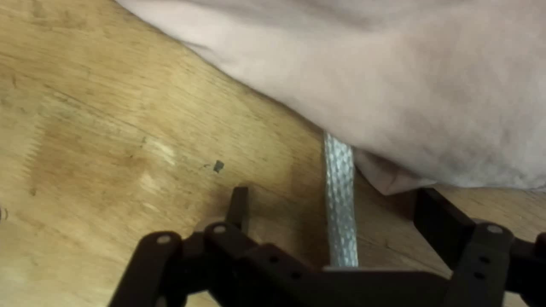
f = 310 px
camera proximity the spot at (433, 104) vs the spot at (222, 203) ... The spot at (433, 104).
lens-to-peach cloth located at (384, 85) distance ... 13.1 cm.
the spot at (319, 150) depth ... 15.8 cm.
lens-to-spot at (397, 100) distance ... 13.1 cm.
